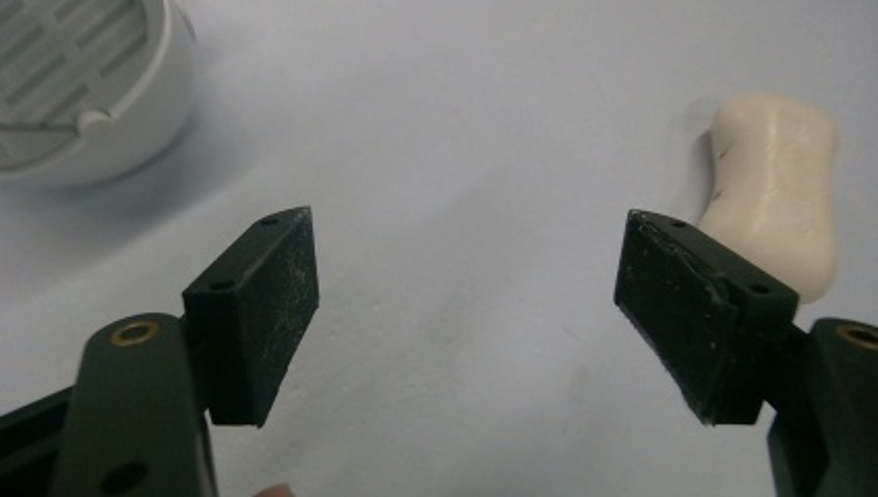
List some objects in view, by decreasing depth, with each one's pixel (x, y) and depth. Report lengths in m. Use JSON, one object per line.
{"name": "beige soap bar", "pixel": [771, 206], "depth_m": 0.168}
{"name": "white plastic soap dish", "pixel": [92, 90], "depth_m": 0.149}

